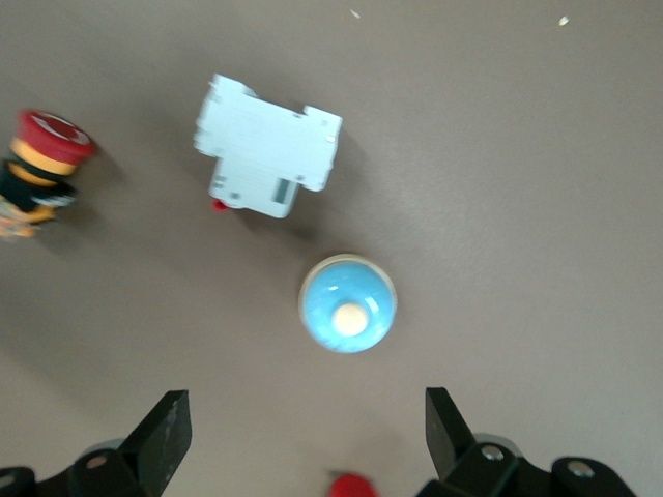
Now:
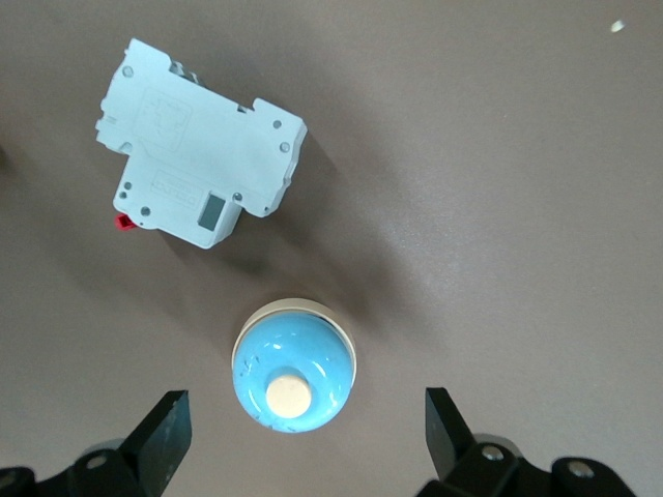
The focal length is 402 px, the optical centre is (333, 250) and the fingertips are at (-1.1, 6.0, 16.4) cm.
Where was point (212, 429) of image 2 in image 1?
[288, 360]
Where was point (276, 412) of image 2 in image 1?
[341, 332]
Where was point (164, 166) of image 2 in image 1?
[246, 161]
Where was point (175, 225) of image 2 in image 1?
[257, 203]
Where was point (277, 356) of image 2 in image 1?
[339, 292]
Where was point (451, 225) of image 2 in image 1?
[455, 185]
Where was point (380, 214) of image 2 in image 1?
[400, 182]
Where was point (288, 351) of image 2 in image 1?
[346, 288]
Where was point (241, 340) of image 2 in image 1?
[308, 286]
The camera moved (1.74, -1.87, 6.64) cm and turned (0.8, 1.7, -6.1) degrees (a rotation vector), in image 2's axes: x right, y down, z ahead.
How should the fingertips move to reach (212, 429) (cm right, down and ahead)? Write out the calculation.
Match in image 1: (288, 360)
Lens distortion: small
With the camera's turn undone = (288, 360) rotated by (-0.8, -1.7, 6.1) degrees = (264, 360)
Disparity in y = 360 - 429 = -69 px
Pixels from centre = 360 - 250 = 110 px
Depth = (focal length · move down - pixels from centre · move ahead) / disparity = (402 · (-1.87) - 110 · 6.64) / (-69) = (-751.74 - 730.4) / (-69) = -1482.14 / (-69) = 21.5 cm
Right of the camera = (x - centre x) · depth / focal length = (212 - 333) · 21.5 / 402 = -6.5 cm
Down from the camera = (y - centre y) · depth / focal length = (429 - 250) · 21.5 / 402 = 9.6 cm
Offset = (right, down, depth) - fingertips = (-6.5, 9.6, 21.5) - (-1.1, 6.0, 16.4) = (-5.4, 3.6, 5.1) cm
Between the fingers? no
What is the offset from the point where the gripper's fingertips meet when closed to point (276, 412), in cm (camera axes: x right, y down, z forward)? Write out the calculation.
Match in image 1: (341, 332)
Lens distortion: small
With the camera's turn undone = (341, 332) rotated by (-0.8, -1.7, 6.1) degrees = (320, 338)
Disparity in y = 338 - 412 = -74 px
Pixels from centre = 338 - 250 = 88 px
Depth = (focal length · move down - pixels from centre · move ahead) / disparity = (402 · (-1.87) - 88 · 6.64) / (-74) = (-751.74 - 584.32) / (-74) = -1336.06 / (-74) = 18.1 cm
Right of the camera = (x - centre x) · depth / focal length = (276 - 333) · 18.1 / 402 = -2.6 cm
Down from the camera = (y - centre y) · depth / focal length = (412 - 250) · 18.1 / 402 = 7.3 cm
Offset = (right, down, depth) - fingertips = (-2.6, 7.3, 18.1) - (-1.1, 6.0, 16.4) = (-1.5, 1.3, 1.7) cm
Between the fingers? no
